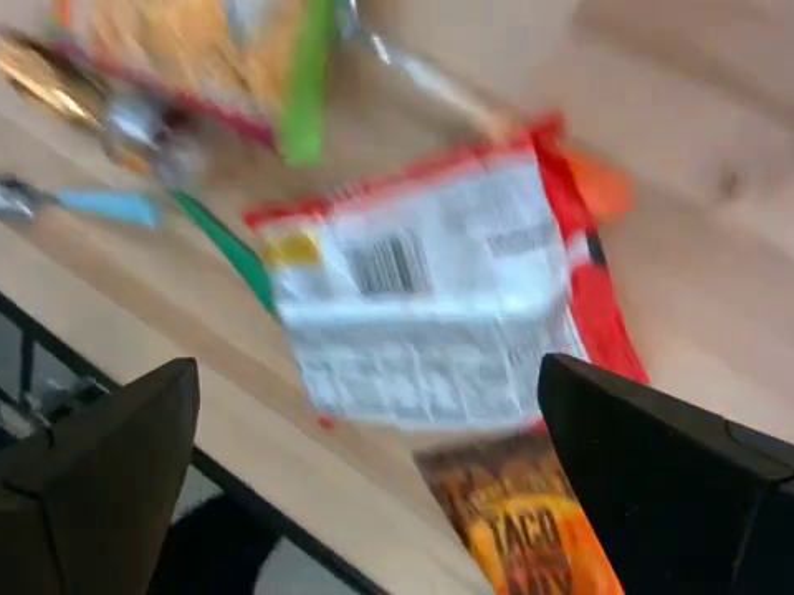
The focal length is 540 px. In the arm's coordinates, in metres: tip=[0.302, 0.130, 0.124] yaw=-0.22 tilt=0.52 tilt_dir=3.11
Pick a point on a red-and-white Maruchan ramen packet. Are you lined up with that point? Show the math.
Red-and-white Maruchan ramen packet: at (439, 273)
Where the gripper would land: (494, 248)
Error right in the image ≈ -0.017 m
Error up in the image ≈ -0.012 m
Image right, in the arm's axes = (cos(yaw), sin(yaw)) = (cos(-0.22), sin(-0.22)) = (0.976, -0.218)
Image up, in the arm's axes = (-sin(yaw), cos(yaw)) = (0.218, 0.976)
Move = error right * image right + error up * image up = -0.017 * (0.976, -0.218) + (-0.012) * (0.218, 0.976) = (-0.019, -0.008) m
Target = tip + move = (0.302, 0.130) + (-0.019, -0.008) = (0.283, 0.122) m
Length of the move = sqrt((-0.019)^2 + (-0.008)^2) = 0.021 m
Lined up (within 0.02 m)? 0.021 >= 0.02, so no
